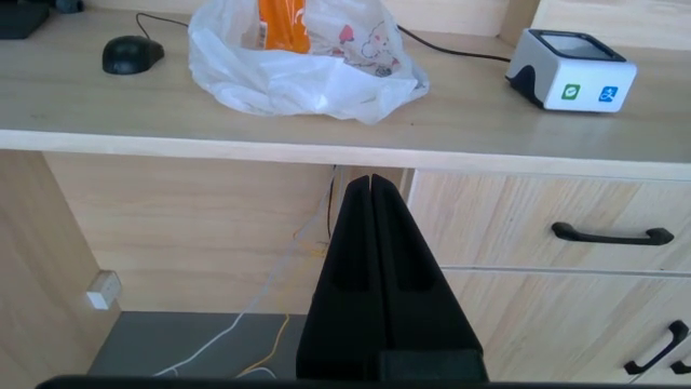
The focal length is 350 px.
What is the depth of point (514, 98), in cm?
42.6
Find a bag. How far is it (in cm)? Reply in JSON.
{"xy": [356, 79], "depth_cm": 26.2}
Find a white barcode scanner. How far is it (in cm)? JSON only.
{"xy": [567, 74], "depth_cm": 38.2}
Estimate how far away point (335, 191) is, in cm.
85.0
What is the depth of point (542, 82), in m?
0.403
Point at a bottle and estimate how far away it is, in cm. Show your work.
Location: (284, 36)
Endpoints: (261, 27), (305, 27)
Apparent span = 305 - 261 = 44 px
Actual span ~ 5.3 cm
Distance = focal length * actual span / apparent span = 350 * 5.3 / 44 = 42.2 cm
